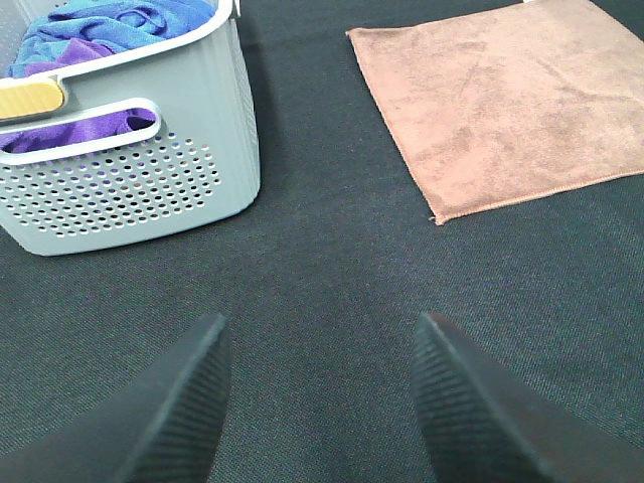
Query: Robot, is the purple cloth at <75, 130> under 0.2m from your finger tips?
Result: no
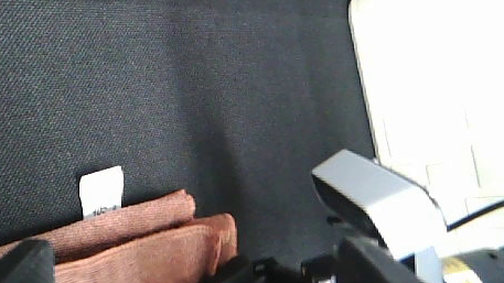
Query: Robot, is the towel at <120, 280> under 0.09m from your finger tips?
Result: no
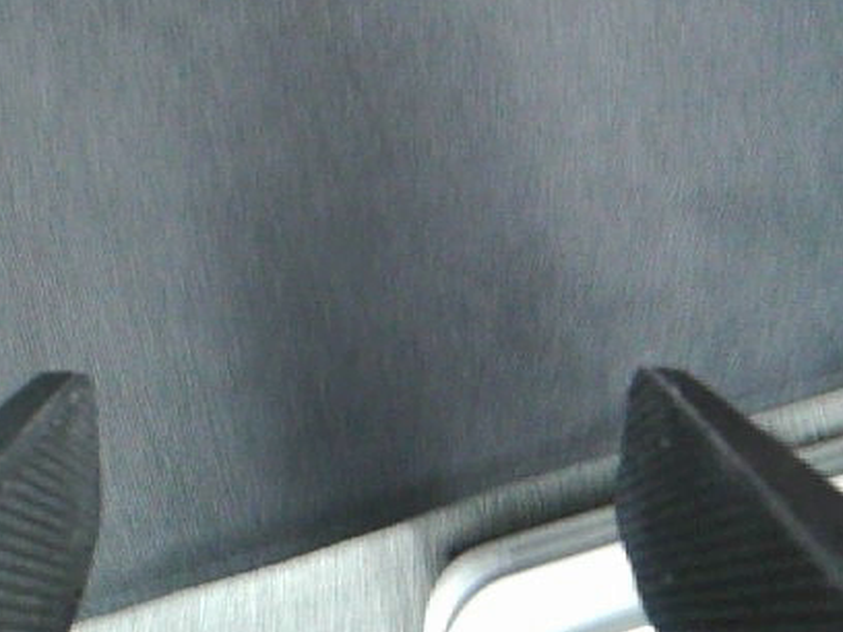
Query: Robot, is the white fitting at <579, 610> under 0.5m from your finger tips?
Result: yes
